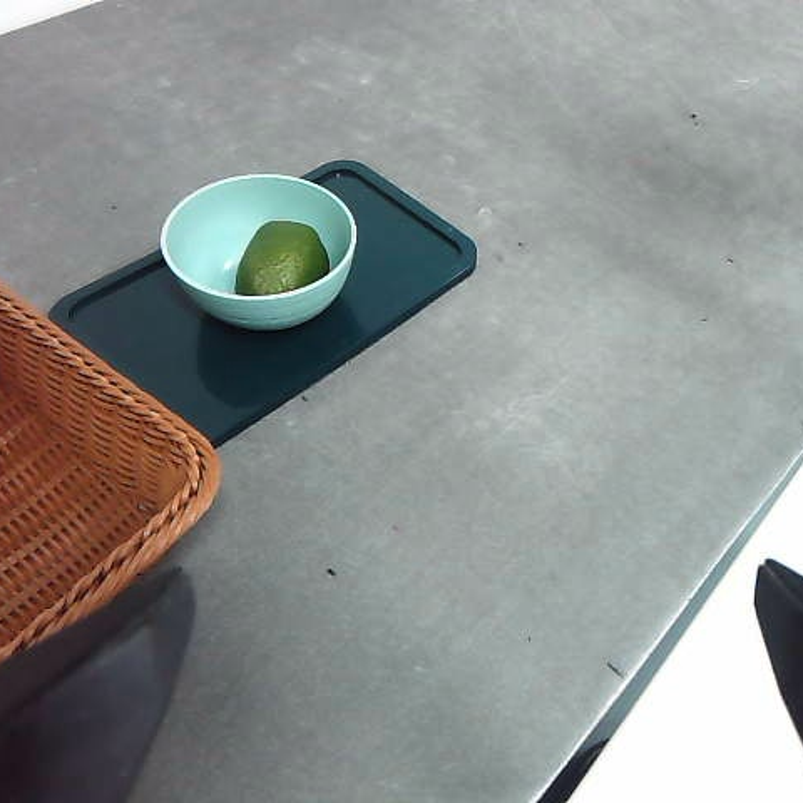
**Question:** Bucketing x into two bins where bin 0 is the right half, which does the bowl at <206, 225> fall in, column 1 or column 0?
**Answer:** Column 1.

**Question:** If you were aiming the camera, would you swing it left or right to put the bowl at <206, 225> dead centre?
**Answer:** Left.

